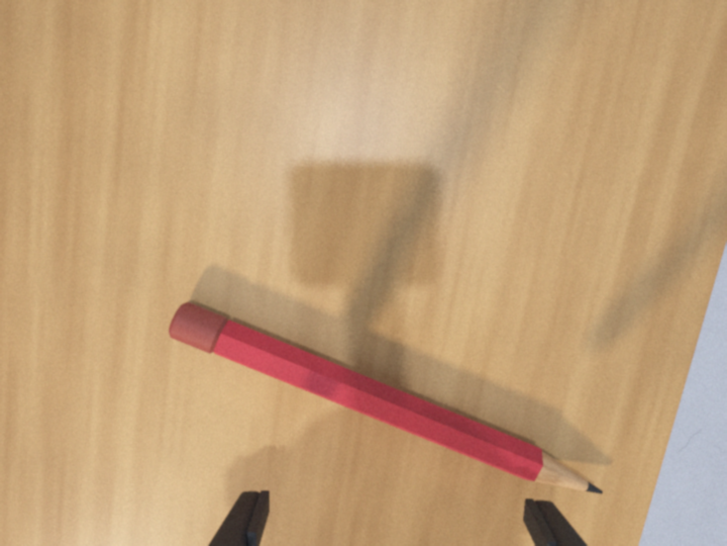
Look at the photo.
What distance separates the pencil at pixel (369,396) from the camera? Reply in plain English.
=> The range from the camera to the pencil at pixel (369,396) is 0.133 m.
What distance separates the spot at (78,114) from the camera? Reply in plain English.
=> The range from the camera to the spot at (78,114) is 0.129 m.
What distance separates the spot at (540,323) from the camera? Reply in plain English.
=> The range from the camera to the spot at (540,323) is 0.140 m.
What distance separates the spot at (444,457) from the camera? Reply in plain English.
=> The range from the camera to the spot at (444,457) is 0.147 m.
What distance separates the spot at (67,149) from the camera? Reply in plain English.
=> The range from the camera to the spot at (67,149) is 0.130 m.
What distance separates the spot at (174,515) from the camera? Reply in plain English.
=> The range from the camera to the spot at (174,515) is 0.150 m.
